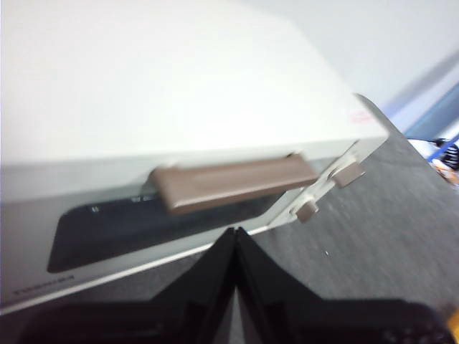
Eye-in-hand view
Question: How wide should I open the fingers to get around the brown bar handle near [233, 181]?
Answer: 27 millimetres

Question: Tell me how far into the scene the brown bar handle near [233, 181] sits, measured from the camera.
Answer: 204 millimetres

